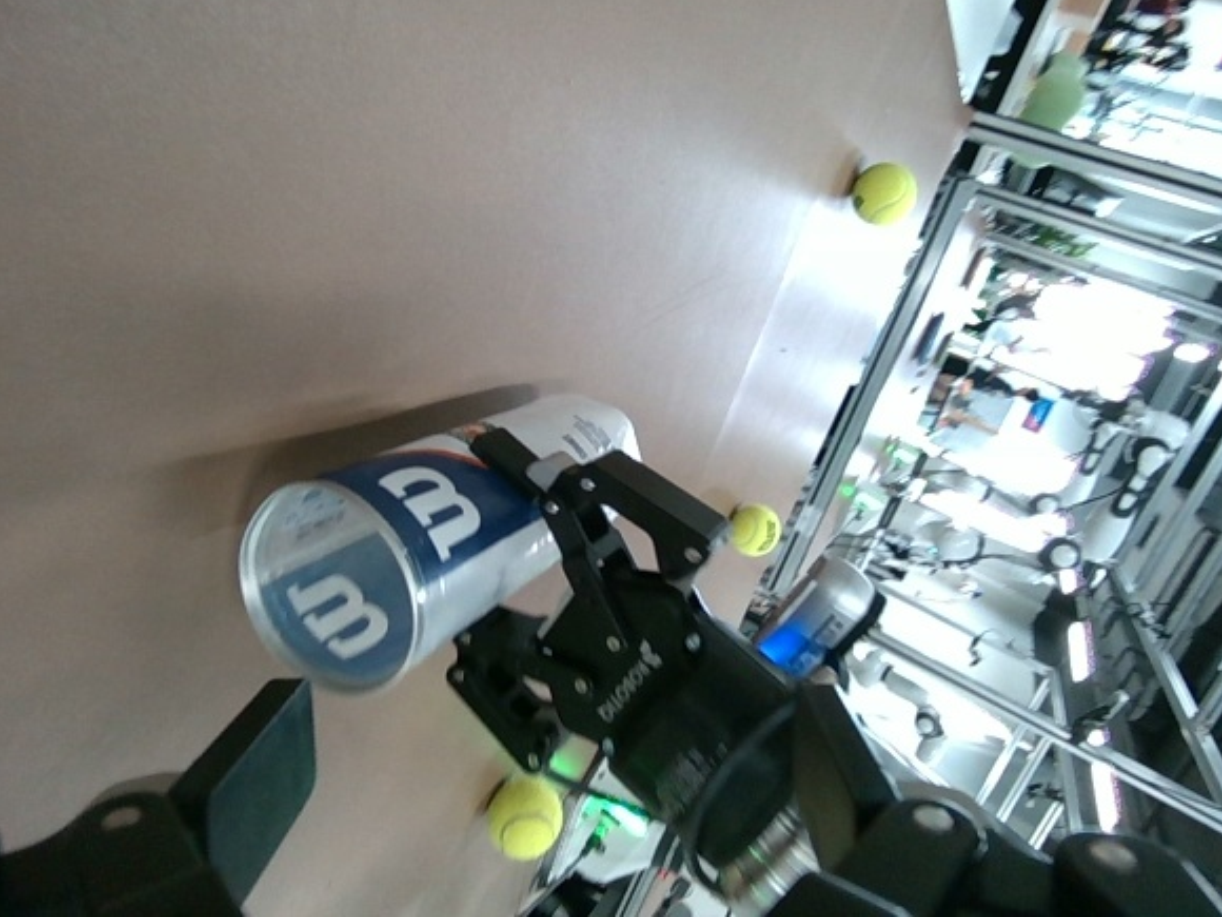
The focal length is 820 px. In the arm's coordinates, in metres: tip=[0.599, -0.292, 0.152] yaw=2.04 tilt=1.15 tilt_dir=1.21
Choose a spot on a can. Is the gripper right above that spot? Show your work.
Can: at (376, 559)
Spot straight below the gripper: (84, 419)
Error right in the image ≈ 0.031 m
Error up in the image ≈ -0.057 m
Image right, in the arm's axes = (cos(yaw), sin(yaw)) = (cos(2.04), sin(2.04)) = (-0.452, 0.892)
Image up, in the arm's axes = (-sin(yaw), cos(yaw)) = (-0.892, -0.452)
Move = error right · image right + error up · image up = 0.031 · (-0.452, 0.892) + (-0.057) · (-0.892, -0.452) = (0.037, 0.053) m
Target = tip + move = (0.599, -0.292) + (0.037, 0.053) = (0.636, -0.239) m
Length of the move = √(0.037² + 0.053²) = 0.065 m
Lined up (within 0.02 m)? 0.065 ≥ 0.02, so no
